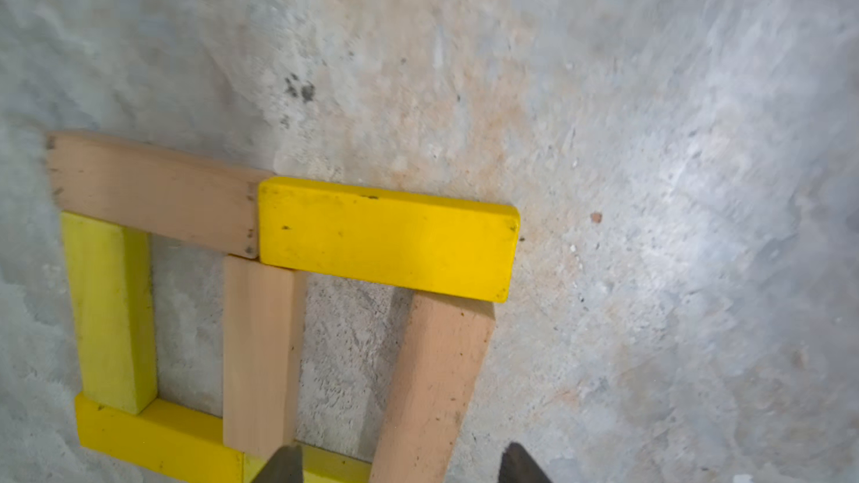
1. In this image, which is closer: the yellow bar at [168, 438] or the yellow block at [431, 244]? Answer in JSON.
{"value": "yellow block"}
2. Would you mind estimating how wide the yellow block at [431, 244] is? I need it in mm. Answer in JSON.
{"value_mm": 30}
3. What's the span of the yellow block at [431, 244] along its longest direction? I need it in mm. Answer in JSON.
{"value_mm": 87}
